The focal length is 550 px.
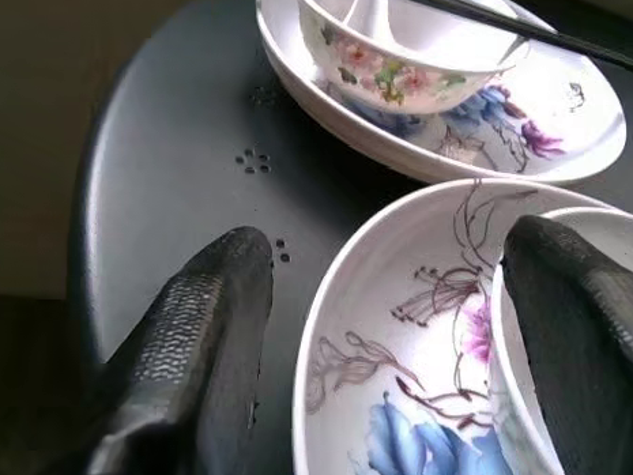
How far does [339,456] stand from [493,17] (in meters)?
0.221

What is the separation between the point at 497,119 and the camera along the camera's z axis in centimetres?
31.4

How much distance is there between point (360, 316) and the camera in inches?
7.22

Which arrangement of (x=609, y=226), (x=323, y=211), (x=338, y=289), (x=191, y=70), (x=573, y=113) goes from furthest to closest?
(x=573, y=113)
(x=191, y=70)
(x=323, y=211)
(x=609, y=226)
(x=338, y=289)

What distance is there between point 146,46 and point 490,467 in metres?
0.247

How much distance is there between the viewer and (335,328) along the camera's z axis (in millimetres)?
172

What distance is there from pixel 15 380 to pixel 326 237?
2.683 ft

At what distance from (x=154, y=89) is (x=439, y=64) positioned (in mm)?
133

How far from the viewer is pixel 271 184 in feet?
0.790

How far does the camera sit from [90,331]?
0.590 feet

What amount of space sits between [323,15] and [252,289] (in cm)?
18.3

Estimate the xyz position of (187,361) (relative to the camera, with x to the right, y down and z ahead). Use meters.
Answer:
(-0.014, 0.014, 0.063)

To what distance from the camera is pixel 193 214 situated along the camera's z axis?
219mm

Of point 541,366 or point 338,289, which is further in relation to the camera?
point 338,289

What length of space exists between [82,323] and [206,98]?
0.128 meters

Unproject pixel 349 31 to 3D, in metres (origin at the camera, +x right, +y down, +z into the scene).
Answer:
(0.014, -0.088, 0.231)

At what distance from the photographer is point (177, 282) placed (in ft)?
0.249

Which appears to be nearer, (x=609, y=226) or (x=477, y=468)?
(x=477, y=468)

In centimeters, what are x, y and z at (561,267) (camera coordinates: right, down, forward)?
(3.6, 0.4, 7.9)

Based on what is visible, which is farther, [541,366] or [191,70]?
[191,70]

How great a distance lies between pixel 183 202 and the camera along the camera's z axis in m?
0.222

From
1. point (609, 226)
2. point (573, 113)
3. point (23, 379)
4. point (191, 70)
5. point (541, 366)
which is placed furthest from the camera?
point (23, 379)

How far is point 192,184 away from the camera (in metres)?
0.229
